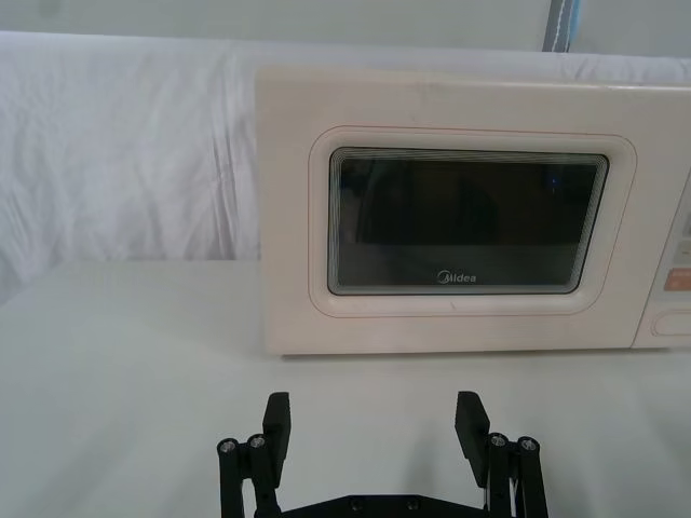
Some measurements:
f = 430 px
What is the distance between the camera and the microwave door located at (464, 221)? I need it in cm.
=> The microwave door located at (464, 221) sits about 36.1 centimeters away.
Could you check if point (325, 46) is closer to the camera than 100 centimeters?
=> Yes
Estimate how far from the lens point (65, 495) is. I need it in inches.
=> I'd estimate 11.0 inches.
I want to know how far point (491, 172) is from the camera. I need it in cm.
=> Depth: 34.4 centimeters.
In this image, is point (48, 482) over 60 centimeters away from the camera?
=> No
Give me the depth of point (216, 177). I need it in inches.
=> Around 25.9 inches.
